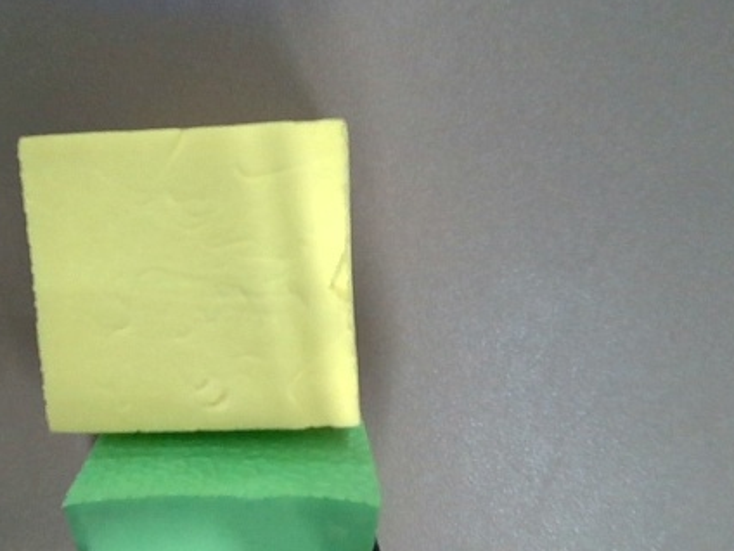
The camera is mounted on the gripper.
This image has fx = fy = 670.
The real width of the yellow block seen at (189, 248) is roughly 6.0 centimetres.
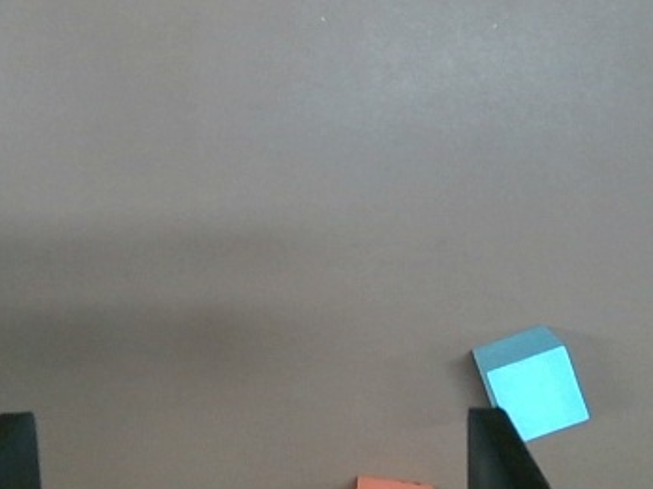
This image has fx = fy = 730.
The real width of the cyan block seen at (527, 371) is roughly 6.3 centimetres.
